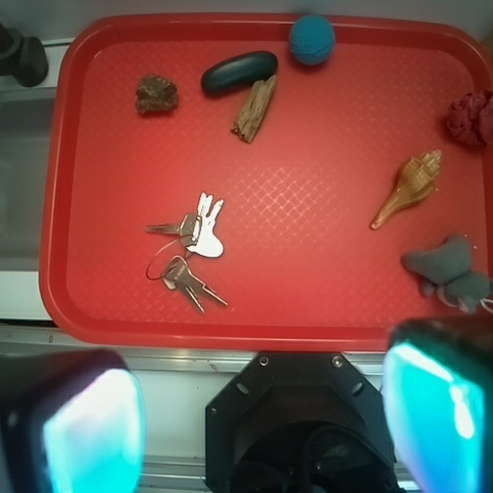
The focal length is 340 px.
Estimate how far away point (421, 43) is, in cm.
32.4
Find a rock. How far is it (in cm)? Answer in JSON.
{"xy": [157, 93], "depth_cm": 30.1}
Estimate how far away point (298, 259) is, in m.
0.306
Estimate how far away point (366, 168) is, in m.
0.314
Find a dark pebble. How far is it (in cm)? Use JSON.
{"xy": [237, 72], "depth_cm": 30.1}
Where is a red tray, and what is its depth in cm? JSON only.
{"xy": [67, 297], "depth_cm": 29.9}
